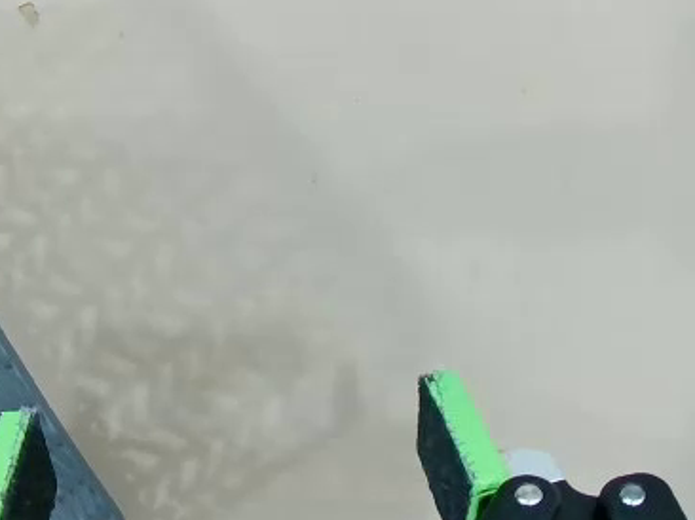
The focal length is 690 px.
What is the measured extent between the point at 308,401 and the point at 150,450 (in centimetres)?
6.3

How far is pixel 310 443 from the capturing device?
249 millimetres

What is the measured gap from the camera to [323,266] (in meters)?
0.253

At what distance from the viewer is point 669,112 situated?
263 mm

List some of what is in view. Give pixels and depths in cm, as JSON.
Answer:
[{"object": "bare tabletop", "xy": [397, 23], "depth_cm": 25.9}]

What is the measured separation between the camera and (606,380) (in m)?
0.256

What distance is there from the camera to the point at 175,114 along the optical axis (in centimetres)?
25.4

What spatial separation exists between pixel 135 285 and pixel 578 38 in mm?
203

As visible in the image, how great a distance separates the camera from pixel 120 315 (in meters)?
0.249

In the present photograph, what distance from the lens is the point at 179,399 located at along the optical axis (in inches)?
9.76

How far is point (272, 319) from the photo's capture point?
25.1 centimetres

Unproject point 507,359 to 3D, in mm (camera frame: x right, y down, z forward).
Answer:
(61, 38, 254)

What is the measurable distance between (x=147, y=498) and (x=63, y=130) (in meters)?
0.149

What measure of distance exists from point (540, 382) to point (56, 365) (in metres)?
0.186

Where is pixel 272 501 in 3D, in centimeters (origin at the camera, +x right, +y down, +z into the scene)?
(-2.6, 9.2, 24.7)
